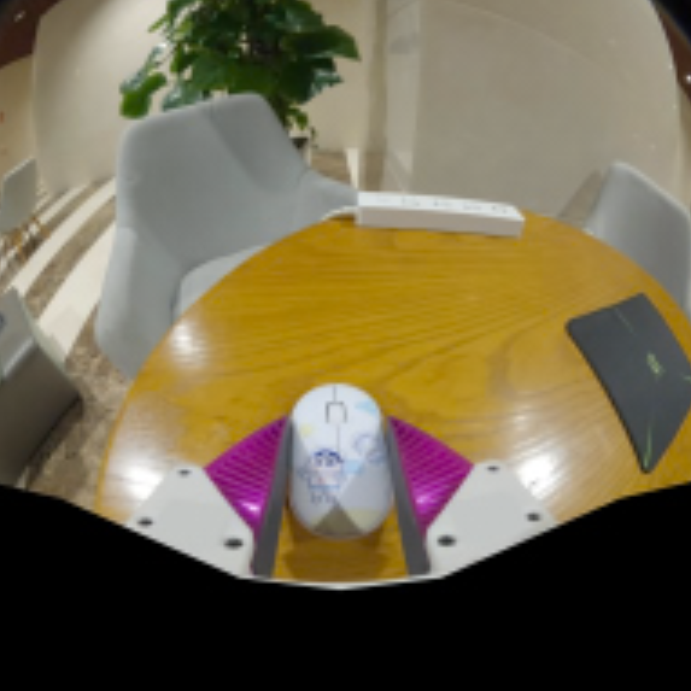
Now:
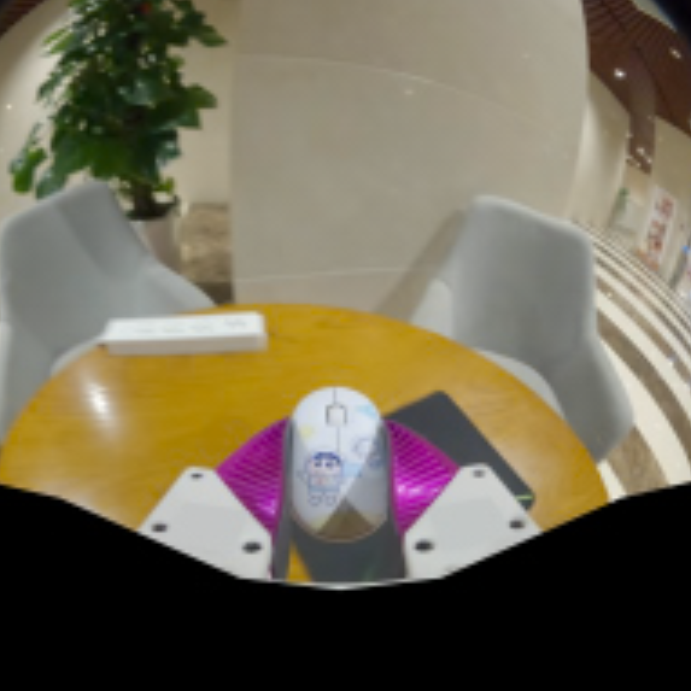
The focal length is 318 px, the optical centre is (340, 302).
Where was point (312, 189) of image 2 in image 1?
[490, 127]
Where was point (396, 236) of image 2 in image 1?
[550, 186]
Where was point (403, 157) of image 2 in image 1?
[561, 115]
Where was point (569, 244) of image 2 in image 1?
[680, 222]
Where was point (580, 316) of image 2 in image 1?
[684, 288]
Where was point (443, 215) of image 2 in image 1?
[586, 174]
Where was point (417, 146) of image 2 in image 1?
[571, 108]
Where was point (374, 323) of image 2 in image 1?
[585, 240]
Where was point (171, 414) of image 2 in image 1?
[464, 280]
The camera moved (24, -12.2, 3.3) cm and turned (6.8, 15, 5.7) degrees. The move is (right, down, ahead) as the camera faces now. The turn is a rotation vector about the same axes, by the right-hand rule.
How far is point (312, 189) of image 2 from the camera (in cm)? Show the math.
Same point in image 1: (490, 127)
Lens distortion: too large to triangulate
Estimated depth ≈ 80.3 cm
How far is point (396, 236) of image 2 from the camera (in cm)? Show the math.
Same point in image 1: (550, 186)
Lens distortion: too large to triangulate
Estimated depth ≈ 98.0 cm
